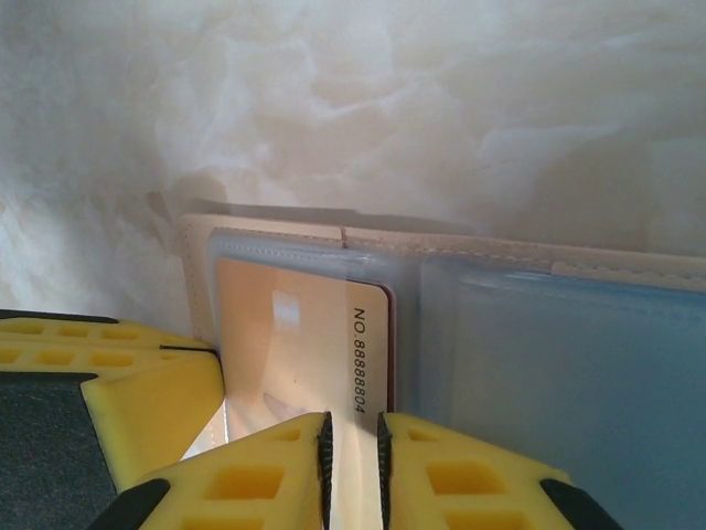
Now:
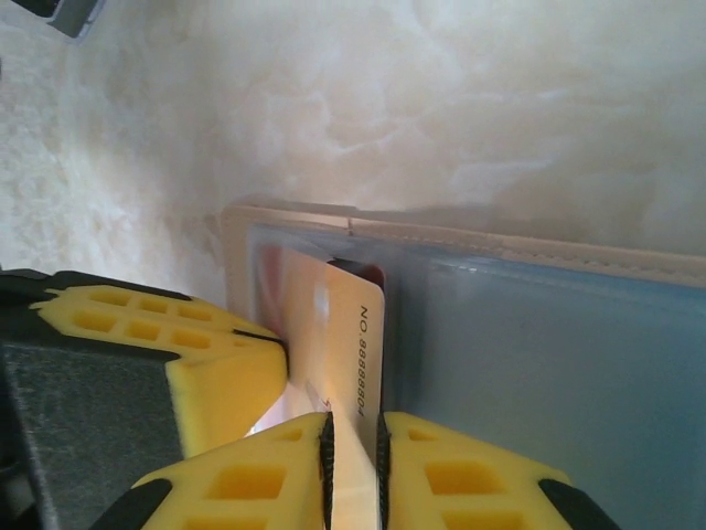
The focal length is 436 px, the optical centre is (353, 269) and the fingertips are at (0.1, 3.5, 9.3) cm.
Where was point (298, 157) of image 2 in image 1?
[271, 120]
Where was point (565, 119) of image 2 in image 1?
[639, 73]
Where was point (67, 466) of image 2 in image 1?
out of view
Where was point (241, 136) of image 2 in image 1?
[192, 93]
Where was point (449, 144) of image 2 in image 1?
[479, 104]
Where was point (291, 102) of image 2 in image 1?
[261, 49]
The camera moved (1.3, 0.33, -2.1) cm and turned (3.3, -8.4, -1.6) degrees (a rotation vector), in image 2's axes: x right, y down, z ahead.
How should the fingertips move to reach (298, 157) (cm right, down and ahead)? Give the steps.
Same point in image 1: (271, 120)
Lens distortion: small
Without the rotation = (271, 120) rotated by (-3.3, 8.4, 1.6) degrees = (340, 148)
Parallax in x = 340 − 298 = 42 px
Pixels from centre = 340 − 353 = -13 px
Depth = (focal length × move right − pixels from centre × move ahead) / parallax = (436 × 1.3 − (-13) × (-2.1)) / 42 = (566.8 − 27.3) / 42 = 539.5 / 42 = 12.8 cm
Right of the camera = (x − centre x) × depth / focal length = (298 − 353) × 12.8 / 436 = -1.6 cm
Down from the camera = (y − centre y) × depth / focal length = (157 − 269) × 12.8 / 436 = -3.3 cm
Offset = (right, down, depth) − fingertips = (-1.6, -3.3, 12.8) − (0.1, 3.5, 9.3) = (-1.7, -6.8, 3.5) cm
Between the fingers? no
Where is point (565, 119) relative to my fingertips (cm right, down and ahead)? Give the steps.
Same point in image 1: (639, 73)
Lens distortion: small
Without the rotation = (639, 73) rotated by (-3.3, 8.4, 1.6) degrees = (738, 91)
Parallax in x = 738 − 565 = 173 px
Pixels from centre = 738 − 353 = 385 px
Depth = (focal length × move right − pixels from centre × move ahead) / parallax = (436 × 1.3 − 385 × (-2.1)) / 173 = (566.8 − (-808.5)) / 173 = 1375.3 / 173 = 7.9 cm
Right of the camera = (x − centre x) × depth / focal length = (565 − 353) × 7.9 / 436 = 3.8 cm
Down from the camera = (y − centre y) × depth / focal length = (119 − 269) × 7.9 / 436 = -2.7 cm
Offset = (right, down, depth) − fingertips = (3.8, -2.7, 7.9) − (0.1, 3.5, 9.3) = (3.7, -6.2, -1.4) cm
Between the fingers? no
